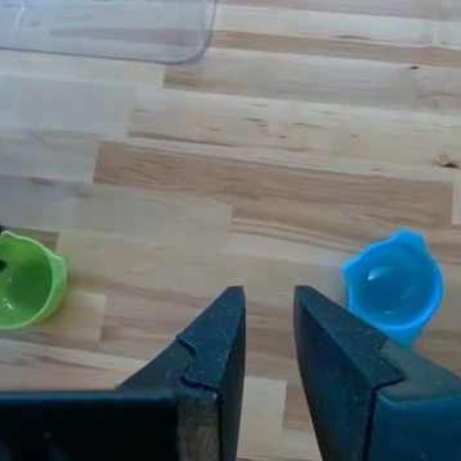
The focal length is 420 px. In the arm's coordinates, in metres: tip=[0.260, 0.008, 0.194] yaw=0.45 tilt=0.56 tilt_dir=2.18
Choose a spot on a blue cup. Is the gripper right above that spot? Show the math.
Blue cup: at (395, 287)
Going straight down, the gripper lands at: (276, 307)
Offset right in the image: about 0.083 m
Offset up in the image: about 0.013 m
Image right, in the arm's axes = (cos(yaw), sin(yaw)) = (cos(0.45), sin(0.45)) = (0.900, 0.435)
Image up, in the arm's axes = (-sin(yaw), cos(yaw)) = (-0.435, 0.900)
Move = offset right * image right + offset up * image up = 0.083 * (0.900, 0.435) + 0.013 * (-0.435, 0.900) = (0.069, 0.048) m
Target = tip + move = (0.260, 0.008) + (0.069, 0.048) = (0.329, 0.056) m
Distance to move = sqrt(0.069^2 + 0.048^2) = 0.084 m
Lined up (within 0.02 m)? 0.084 >= 0.02, so no
